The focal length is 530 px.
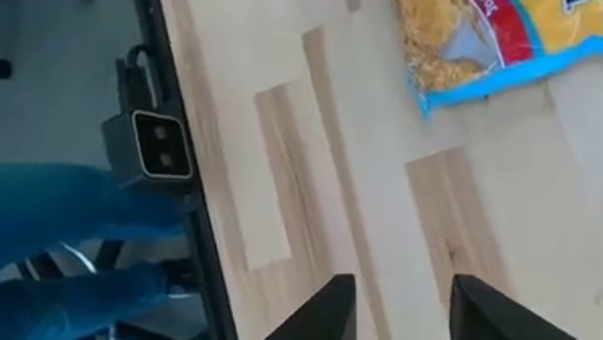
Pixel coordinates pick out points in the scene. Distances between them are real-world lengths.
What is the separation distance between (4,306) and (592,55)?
0.878 meters

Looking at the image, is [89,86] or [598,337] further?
[89,86]

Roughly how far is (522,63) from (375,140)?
0.316 ft

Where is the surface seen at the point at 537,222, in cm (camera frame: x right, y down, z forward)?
(13.2, 2.9, 27.8)

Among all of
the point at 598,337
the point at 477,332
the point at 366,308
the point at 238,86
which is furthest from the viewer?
the point at 238,86

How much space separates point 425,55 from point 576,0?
0.263 feet

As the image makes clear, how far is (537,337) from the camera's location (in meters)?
0.070

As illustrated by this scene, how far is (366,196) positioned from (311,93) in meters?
0.077

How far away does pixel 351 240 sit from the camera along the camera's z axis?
0.325 metres

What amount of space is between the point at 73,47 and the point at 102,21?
122 millimetres

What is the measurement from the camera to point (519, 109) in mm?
286

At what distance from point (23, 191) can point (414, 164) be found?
689 millimetres

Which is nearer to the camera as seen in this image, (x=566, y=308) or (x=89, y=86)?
(x=566, y=308)

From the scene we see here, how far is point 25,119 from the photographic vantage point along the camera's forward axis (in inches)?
64.08

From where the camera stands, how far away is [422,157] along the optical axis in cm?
30.9

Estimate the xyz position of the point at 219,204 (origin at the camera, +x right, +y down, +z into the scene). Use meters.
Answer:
(-0.055, 0.025, 0.368)

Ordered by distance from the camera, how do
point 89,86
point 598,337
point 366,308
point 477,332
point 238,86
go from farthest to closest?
point 89,86
point 238,86
point 366,308
point 598,337
point 477,332

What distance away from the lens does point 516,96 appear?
11.31 inches

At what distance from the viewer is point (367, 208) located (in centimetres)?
32.2

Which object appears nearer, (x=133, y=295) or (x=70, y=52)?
(x=133, y=295)

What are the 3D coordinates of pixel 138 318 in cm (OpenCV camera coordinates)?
(-42.3, 38.9, 139.1)

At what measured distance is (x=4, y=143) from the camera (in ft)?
5.444

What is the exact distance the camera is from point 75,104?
1542mm
